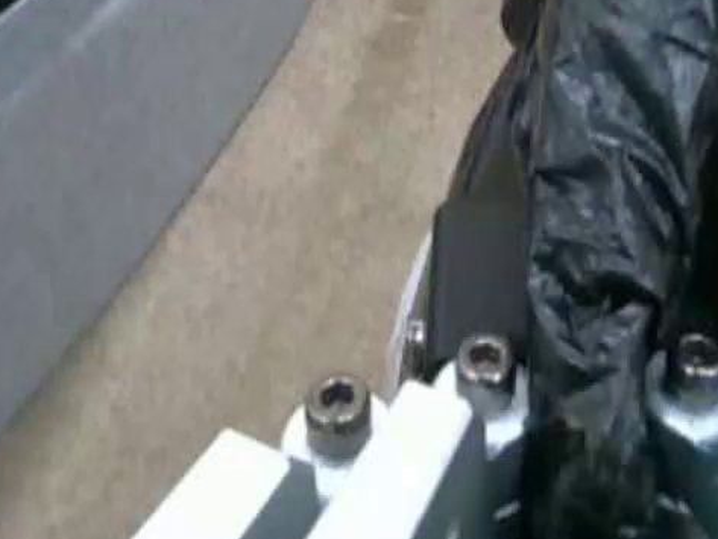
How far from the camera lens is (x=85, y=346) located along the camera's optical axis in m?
0.58

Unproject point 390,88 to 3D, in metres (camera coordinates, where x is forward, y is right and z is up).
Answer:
(0.735, 0.033, 0.135)

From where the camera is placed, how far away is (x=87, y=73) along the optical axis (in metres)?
0.49

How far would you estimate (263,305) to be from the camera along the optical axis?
0.60 metres

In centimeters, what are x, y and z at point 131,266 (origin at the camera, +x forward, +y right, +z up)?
(60.9, -17.2, 0.4)

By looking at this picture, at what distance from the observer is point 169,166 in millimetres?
609

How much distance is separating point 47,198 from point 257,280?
6.58 inches

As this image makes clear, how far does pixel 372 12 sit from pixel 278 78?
0.13 meters

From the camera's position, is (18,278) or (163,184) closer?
(18,278)

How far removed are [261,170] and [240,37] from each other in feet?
0.29

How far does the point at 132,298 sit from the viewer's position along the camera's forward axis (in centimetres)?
60.5

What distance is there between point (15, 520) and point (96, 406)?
2.81 inches

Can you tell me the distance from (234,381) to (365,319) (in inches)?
4.05

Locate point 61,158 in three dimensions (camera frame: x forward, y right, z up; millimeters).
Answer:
(499, -184, 54)

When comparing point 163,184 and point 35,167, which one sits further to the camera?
point 163,184

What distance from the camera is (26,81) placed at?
456mm

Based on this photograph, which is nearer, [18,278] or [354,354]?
[18,278]

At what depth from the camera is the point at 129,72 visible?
53.0 centimetres

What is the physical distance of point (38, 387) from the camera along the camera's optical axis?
562mm

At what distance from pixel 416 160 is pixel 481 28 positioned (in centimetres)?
17.6

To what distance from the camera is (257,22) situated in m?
0.67
